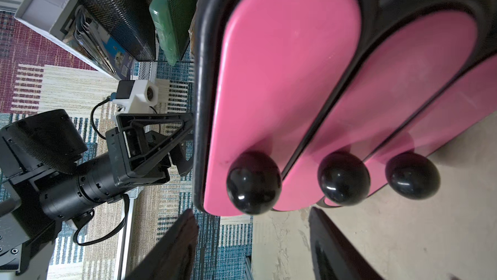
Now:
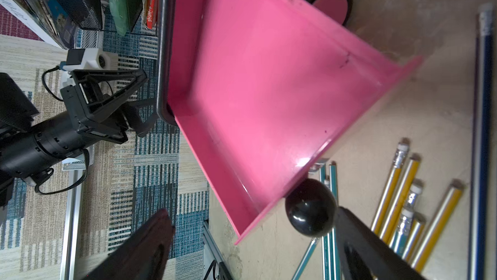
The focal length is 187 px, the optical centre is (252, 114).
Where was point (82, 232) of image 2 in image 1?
[131, 255]
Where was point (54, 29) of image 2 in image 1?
[112, 68]
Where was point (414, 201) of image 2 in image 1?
out of view
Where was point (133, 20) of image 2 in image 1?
[182, 51]
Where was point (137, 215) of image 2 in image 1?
hidden
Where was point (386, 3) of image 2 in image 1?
out of view
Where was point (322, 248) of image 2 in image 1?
out of view
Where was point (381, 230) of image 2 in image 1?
out of view
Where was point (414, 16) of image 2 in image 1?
out of view
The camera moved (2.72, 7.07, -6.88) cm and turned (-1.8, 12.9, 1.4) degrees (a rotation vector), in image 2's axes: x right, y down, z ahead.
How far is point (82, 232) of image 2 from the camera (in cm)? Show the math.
Match in image 1: (131, 255)
Lens distortion: small, but non-square pixels can throw off triangulation
Depth by eye ≈ 58.0 cm
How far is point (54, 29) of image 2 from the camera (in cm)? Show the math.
Match in image 1: (112, 68)
Lens distortion: small, but non-square pixels can throw off triangulation
Depth by eye ≈ 39.1 cm
